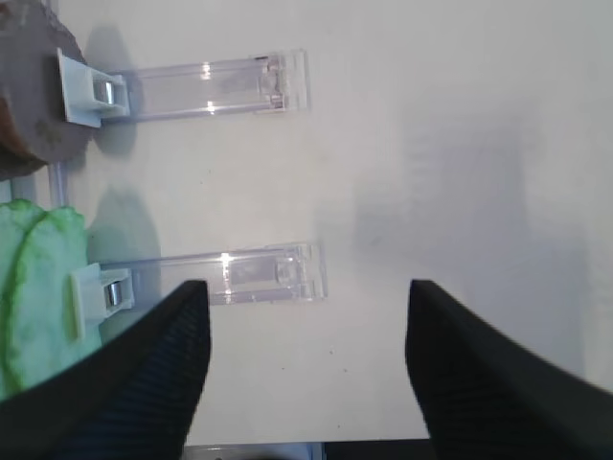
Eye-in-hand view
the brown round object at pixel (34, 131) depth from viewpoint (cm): 24.1
